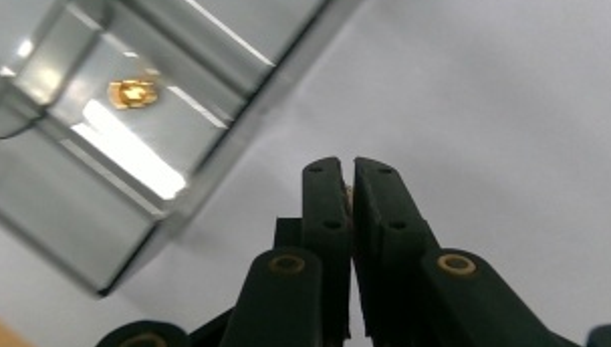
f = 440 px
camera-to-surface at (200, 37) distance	14.3 cm
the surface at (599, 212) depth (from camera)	14.4 cm
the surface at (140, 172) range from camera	14.9 cm
